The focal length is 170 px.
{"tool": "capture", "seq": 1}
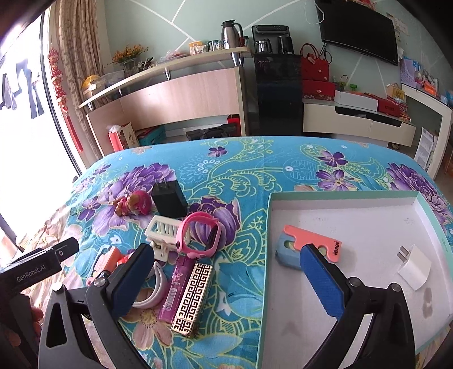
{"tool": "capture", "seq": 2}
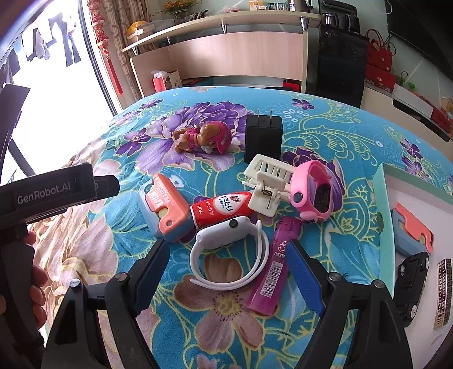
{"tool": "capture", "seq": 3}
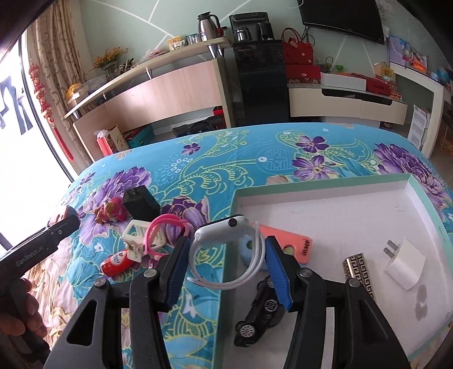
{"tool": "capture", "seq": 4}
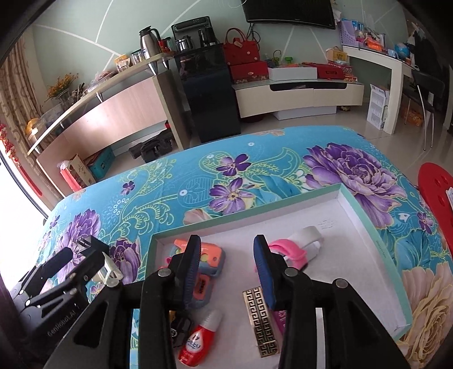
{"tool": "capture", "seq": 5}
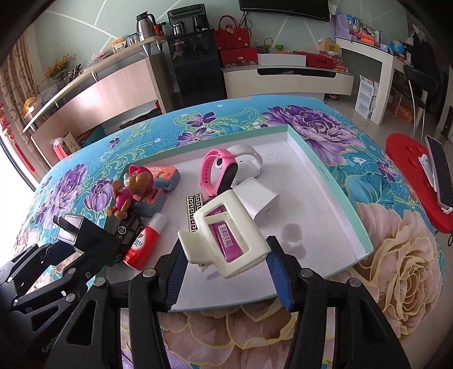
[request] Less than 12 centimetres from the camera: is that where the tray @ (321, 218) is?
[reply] no
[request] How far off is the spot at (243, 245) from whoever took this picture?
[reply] Around 10.2 centimetres.
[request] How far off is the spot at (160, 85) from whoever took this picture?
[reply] The spot at (160, 85) sits about 85.7 centimetres away.
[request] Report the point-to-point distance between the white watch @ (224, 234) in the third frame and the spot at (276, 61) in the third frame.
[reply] Best guess: 119.9 centimetres.
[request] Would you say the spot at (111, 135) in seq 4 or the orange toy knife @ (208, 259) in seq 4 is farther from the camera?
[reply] The spot at (111, 135) in seq 4 is deeper.
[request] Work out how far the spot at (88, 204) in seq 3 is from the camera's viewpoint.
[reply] 31.1 centimetres.
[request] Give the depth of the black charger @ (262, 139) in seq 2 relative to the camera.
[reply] I'd say 16.7 centimetres.
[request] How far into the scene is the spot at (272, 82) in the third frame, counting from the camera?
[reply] That's 96.5 centimetres.
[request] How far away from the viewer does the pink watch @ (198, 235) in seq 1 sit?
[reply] The camera is 22.4 centimetres from the pink watch @ (198, 235) in seq 1.
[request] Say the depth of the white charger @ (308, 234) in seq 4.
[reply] Its depth is about 16.2 centimetres.
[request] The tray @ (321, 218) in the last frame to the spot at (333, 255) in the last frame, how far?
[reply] It's about 4.8 centimetres.
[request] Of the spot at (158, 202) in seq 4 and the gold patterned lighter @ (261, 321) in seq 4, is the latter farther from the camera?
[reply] no
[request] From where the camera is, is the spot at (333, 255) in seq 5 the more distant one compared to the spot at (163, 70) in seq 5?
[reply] no
